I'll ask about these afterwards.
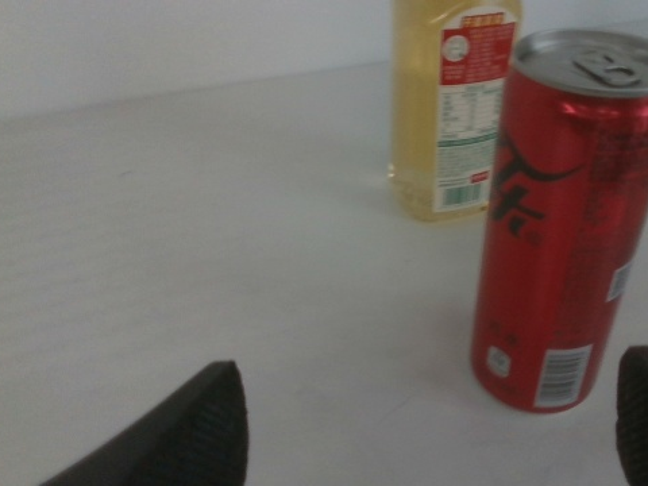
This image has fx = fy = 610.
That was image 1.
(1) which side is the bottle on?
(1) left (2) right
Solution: (2)
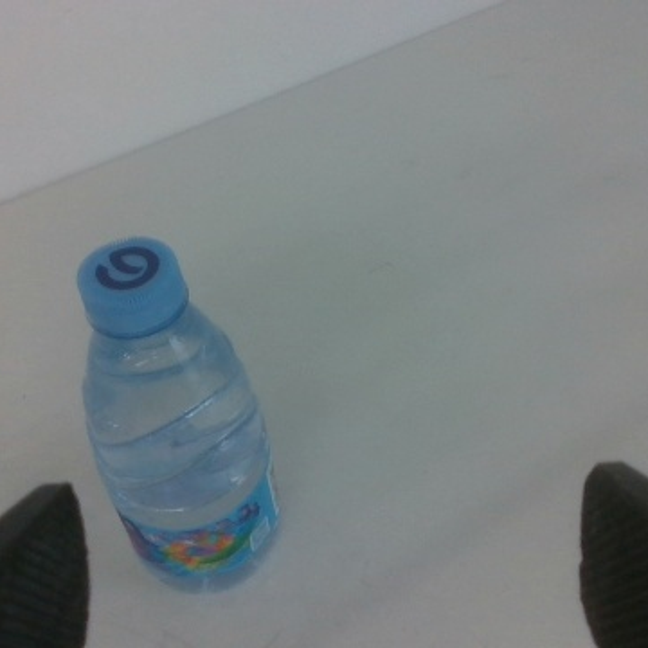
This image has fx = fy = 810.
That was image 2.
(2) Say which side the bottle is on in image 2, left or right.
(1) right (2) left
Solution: (2)
